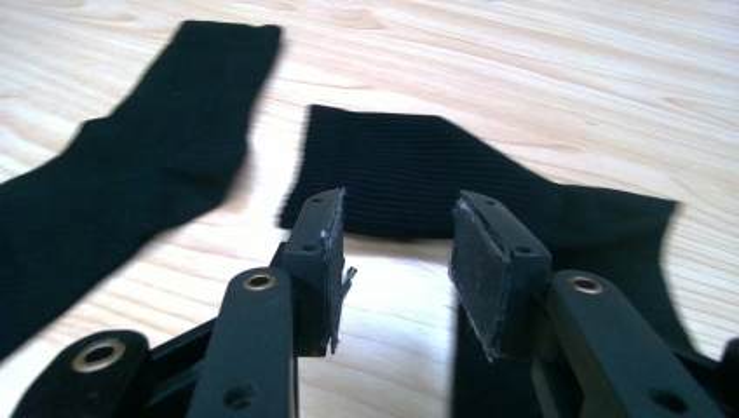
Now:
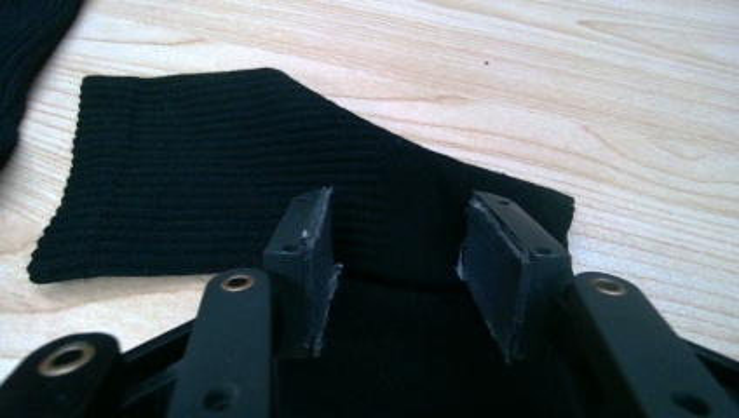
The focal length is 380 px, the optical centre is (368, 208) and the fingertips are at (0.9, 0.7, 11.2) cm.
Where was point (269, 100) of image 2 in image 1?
[440, 134]
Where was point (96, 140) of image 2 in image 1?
[320, 143]
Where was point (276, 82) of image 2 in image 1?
[443, 124]
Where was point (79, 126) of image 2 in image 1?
[309, 134]
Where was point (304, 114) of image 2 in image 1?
[465, 145]
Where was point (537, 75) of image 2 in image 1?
[632, 136]
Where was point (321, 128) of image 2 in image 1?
[479, 156]
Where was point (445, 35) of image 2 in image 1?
[556, 100]
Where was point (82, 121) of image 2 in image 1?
[311, 131]
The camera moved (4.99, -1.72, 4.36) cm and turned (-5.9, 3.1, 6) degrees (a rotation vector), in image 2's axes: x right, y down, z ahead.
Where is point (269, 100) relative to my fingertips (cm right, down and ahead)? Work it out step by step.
In image 1: (440, 134)
Lens distortion: small
With the camera's turn undone = (440, 134) rotated by (5.9, -3.1, -6) degrees = (410, 87)
Shift in x = 410 − 269 = 141 px
Pixels from centre = 410 − 368 = 42 px
Depth = (focal length × move right − pixels from centre × move ahead) / shift = (380 × 4.99 − 42 × 4.36) / 141 = (1896.2 − 183.12) / 141 = 1713.08 / 141 = 12.1 cm
Right of the camera = (x − centre x) × depth / focal length = (269 − 368) × 12.1 / 380 = -3.2 cm
Down from the camera = (y − centre y) × depth / focal length = (100 − 208) × 12.1 / 380 = -3.4 cm
From the fingertips = (right, down, depth) − fingertips = (-3.2, -3.4, 12.1) − (0.9, 0.7, 11.2) = (-4.1, -4.1, 0.9) cm
If I closed now, would that point be between the fingertips? no
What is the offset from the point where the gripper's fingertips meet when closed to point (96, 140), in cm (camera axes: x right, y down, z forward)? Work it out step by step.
In image 1: (320, 143)
Lens distortion: small
With the camera's turn undone = (320, 143) rotated by (5.9, -3.1, -6) degrees = (289, 108)
Shift in x = 289 − 96 = 193 px
Pixels from centre = 289 − 368 = -79 px
Depth = (focal length × move right − pixels from centre × move ahead) / shift = (380 × 4.99 − (-79) × 4.36) / 193 = (1896.2 − (-344.44)) / 193 = 2240.64 / 193 = 11.6 cm
Right of the camera = (x − centre x) × depth / focal length = (96 − 368) × 11.6 / 380 = -8.3 cm
Down from the camera = (y − centre y) × depth / focal length = (140 − 208) × 11.6 / 380 = -2.1 cm
From the fingertips = (right, down, depth) − fingertips = (-8.3, -2.1, 11.6) − (0.9, 0.7, 11.2) = (-9.2, -2.8, 0.4) cm
If I closed now, would that point be between the fingertips? no
